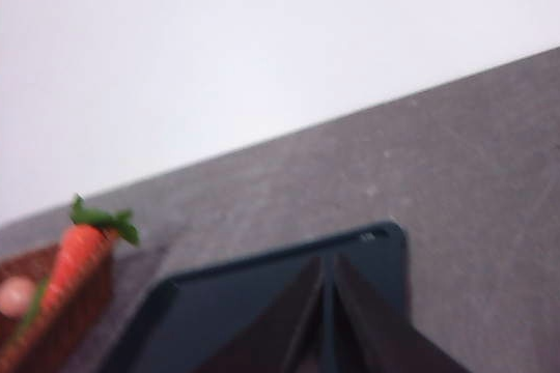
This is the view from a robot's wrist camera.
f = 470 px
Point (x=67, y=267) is 6.3 cm above the work surface.
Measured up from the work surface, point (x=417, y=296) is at 0.0 cm.
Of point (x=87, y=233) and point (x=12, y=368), point (x=12, y=368) is lower.
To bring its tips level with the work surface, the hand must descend 16.5 cm.
